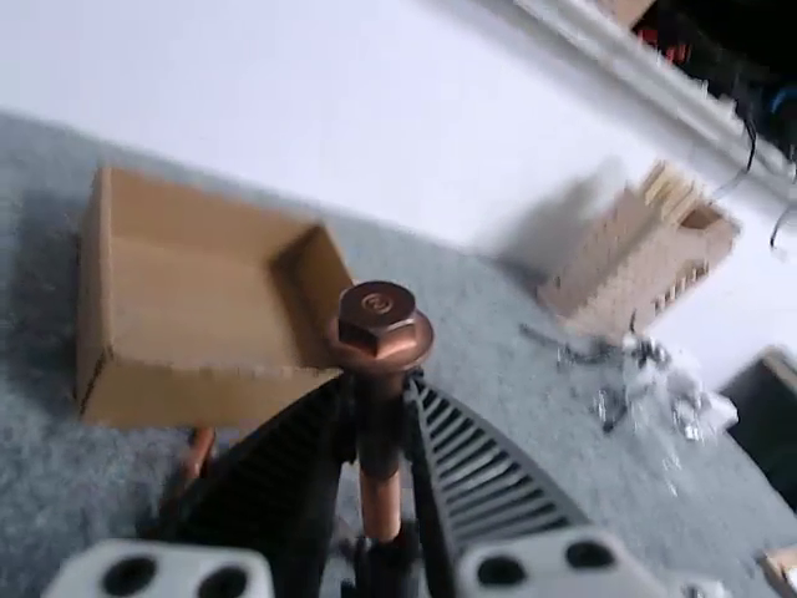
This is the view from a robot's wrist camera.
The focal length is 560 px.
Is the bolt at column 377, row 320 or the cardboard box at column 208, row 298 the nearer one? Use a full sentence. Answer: When the bolt at column 377, row 320 and the cardboard box at column 208, row 298 are compared by distance to the camera, the closer is the bolt.
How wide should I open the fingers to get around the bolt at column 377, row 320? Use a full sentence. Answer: For the bolt at column 377, row 320, the width is 1.6 cm.
